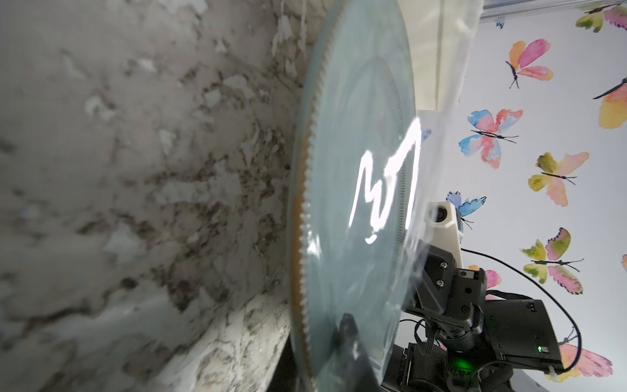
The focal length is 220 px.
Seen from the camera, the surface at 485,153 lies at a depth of 61 cm.
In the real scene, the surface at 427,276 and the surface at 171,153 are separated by 23 cm, point to point.
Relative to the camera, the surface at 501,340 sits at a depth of 23 cm.
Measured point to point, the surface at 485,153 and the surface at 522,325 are 51 cm apart.
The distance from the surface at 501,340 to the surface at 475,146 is 54 cm.
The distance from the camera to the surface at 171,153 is 7 cm.
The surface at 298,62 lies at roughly 11 cm from the camera.
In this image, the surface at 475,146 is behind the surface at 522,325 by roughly 39 cm.
